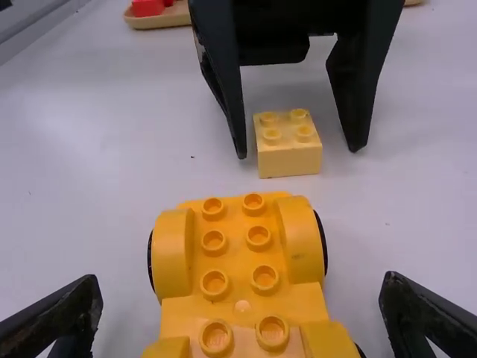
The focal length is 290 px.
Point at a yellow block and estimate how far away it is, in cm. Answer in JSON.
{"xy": [241, 257], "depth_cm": 10.4}
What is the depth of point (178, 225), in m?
0.10
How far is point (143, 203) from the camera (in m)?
0.15
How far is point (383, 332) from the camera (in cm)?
10.1
